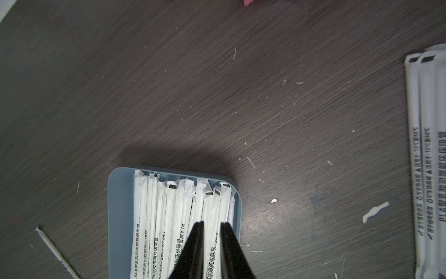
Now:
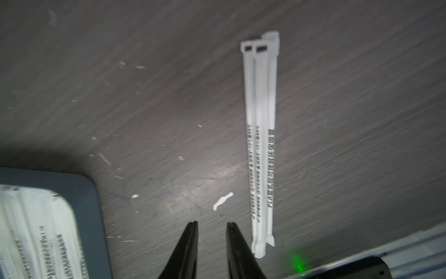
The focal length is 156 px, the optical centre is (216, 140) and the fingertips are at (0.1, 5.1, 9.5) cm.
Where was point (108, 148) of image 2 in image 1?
[256, 152]
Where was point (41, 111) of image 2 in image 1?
[206, 121]
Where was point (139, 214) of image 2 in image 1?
[275, 220]
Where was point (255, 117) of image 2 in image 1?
[422, 120]
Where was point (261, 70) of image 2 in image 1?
[428, 76]
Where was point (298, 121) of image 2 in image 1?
out of view
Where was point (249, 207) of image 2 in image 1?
[412, 221]
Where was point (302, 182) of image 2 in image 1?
out of view
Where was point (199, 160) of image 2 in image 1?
[350, 164]
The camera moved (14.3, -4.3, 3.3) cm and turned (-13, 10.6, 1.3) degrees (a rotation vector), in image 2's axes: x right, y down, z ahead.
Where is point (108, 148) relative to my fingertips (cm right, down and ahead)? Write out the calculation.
Match in image 1: (256, 152)
Lens distortion: small
Corrected for the turn = (256, 152) rotated by (13, -10.6, -1.3) degrees = (226, 116)
Shift in x = 226 - 108 = 118 px
Pixels from centre = 226 - 216 = 10 px
Depth = (focal length * move right - pixels from centre * move ahead) / shift = (156 * 14.3 - 10 * 3.3) / 118 = (2230.8 - 33) / 118 = 2197.8 / 118 = 18.6 cm
Right of the camera = (x - centre x) * depth / focal length = (108 - 216) * 18.6 / 156 = -12.9 cm
Down from the camera = (y - centre y) * depth / focal length = (148 - 140) * 18.6 / 156 = 1.0 cm
Offset = (right, down, depth) - fingertips = (-12.9, 1.0, 18.6) - (0.1, 5.1, 9.5) = (-13.0, -4.1, 9.1) cm
Between the fingers? no
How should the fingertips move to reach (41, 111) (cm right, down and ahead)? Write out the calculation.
Match in image 1: (206, 121)
Lens distortion: small
Corrected for the turn = (206, 121) rotated by (13, -10.6, -1.3) degrees = (174, 83)
Shift in x = 174 - 41 = 133 px
Pixels from centre = 174 - 216 = -42 px
Depth = (focal length * move right - pixels from centre * move ahead) / shift = (156 * 14.3 - (-42) * 3.3) / 133 = (2230.8 - (-138.6)) / 133 = 2369.4 / 133 = 17.8 cm
Right of the camera ~ -20.1 cm
Down from the camera ~ -3.0 cm
Offset = (right, down, depth) - fingertips = (-20.1, -3.0, 17.8) - (0.1, 5.1, 9.5) = (-20.2, -8.1, 8.3) cm
Between the fingers? no
